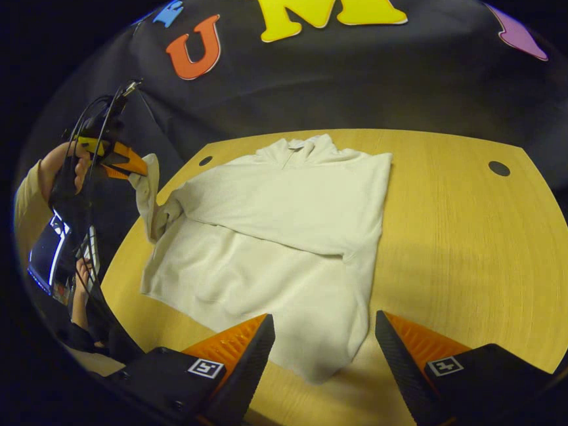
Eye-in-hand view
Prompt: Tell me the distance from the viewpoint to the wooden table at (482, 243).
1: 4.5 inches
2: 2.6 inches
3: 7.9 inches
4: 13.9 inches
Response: 3

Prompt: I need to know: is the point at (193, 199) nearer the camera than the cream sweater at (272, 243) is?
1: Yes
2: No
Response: 2

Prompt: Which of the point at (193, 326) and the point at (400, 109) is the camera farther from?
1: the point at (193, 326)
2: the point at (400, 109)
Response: 2

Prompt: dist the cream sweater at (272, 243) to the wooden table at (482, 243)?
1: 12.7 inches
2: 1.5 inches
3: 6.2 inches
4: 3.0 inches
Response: 1

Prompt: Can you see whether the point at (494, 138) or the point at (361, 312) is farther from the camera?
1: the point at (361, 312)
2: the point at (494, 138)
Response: 2

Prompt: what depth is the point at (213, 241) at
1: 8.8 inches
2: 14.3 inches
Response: 2

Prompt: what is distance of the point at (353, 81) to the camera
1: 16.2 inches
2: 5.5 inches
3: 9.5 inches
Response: 1

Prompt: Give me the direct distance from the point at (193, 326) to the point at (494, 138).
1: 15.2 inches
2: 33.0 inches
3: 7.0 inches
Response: 2

